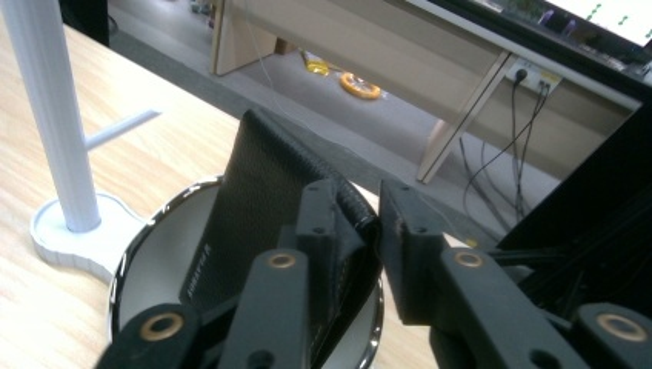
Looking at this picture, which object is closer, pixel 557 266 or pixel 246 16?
pixel 557 266

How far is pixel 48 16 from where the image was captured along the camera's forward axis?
147mm

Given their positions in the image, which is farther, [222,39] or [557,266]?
[222,39]

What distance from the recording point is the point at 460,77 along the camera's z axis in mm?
1352

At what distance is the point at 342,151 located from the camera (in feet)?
5.40

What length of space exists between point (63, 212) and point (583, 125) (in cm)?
153.7

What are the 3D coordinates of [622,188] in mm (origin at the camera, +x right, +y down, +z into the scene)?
(819, 11, 916)

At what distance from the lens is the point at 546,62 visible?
0.84 metres

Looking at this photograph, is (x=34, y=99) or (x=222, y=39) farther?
(x=222, y=39)

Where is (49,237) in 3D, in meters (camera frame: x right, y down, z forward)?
(-0.185, 0.036, 0.222)

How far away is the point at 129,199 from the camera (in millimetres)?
280

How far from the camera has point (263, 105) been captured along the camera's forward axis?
1.73 m

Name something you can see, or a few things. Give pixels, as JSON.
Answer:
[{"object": "wallet", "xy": [257, 203]}]

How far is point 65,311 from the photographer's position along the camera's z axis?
0.675 feet

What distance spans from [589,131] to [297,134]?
1189 millimetres

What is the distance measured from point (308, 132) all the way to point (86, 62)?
4.237 feet

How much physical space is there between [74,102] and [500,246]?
4.372 feet

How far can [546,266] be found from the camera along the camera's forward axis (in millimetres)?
1092
